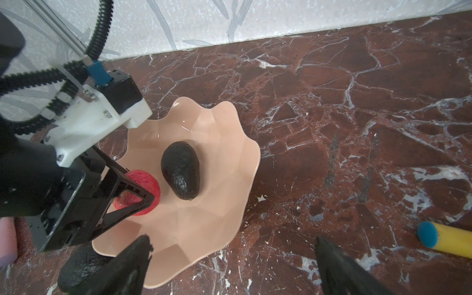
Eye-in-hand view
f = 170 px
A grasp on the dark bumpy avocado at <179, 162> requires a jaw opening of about 0.06 meters.
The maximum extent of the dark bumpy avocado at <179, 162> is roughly 0.08 meters.
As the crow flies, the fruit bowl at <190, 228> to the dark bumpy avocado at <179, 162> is 0.09 meters.
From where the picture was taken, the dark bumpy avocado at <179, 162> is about 0.25 meters away.
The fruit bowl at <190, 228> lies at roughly 0.24 meters from the camera.
